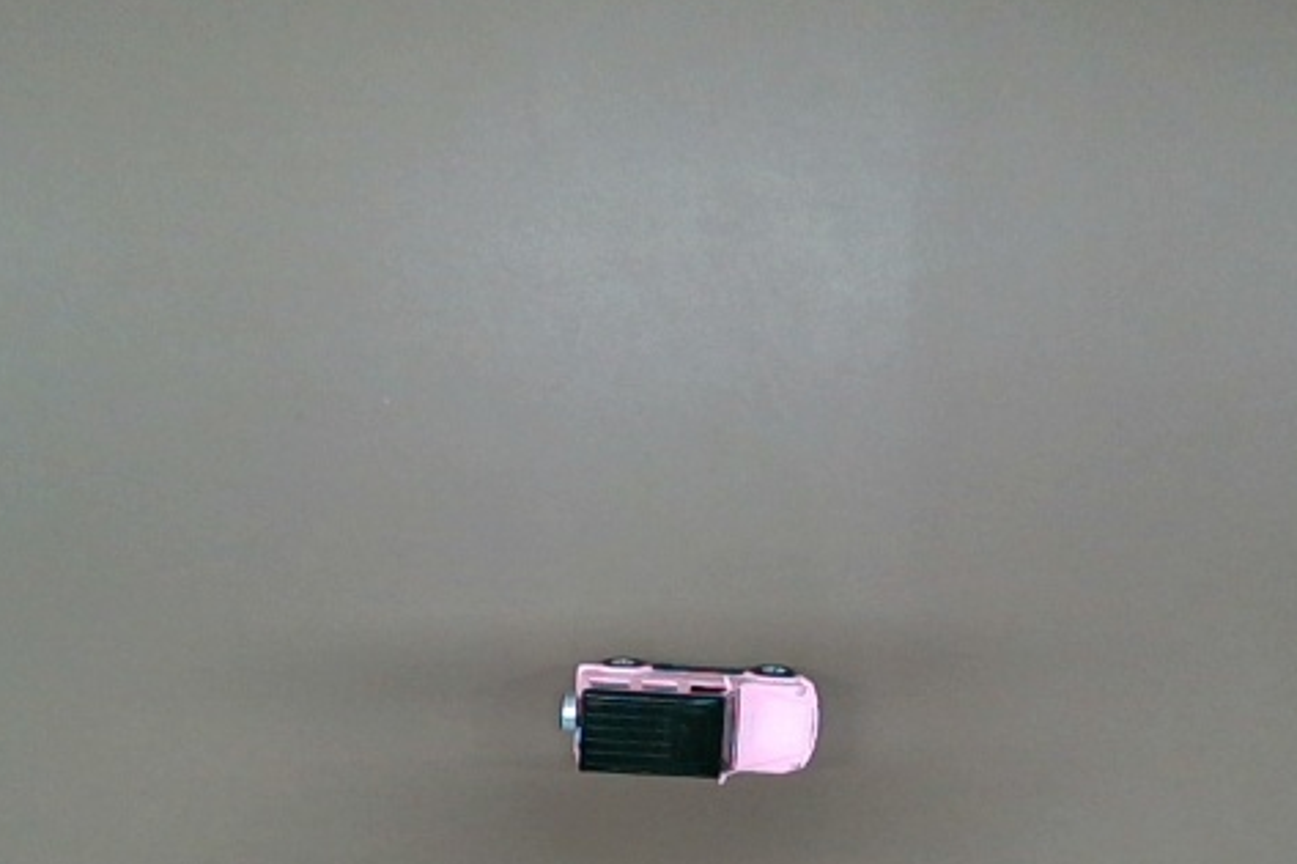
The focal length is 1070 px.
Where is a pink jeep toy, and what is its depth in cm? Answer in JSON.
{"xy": [689, 722], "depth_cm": 52.3}
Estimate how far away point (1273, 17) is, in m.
0.536
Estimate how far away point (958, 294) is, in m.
0.551
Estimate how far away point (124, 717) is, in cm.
57.1
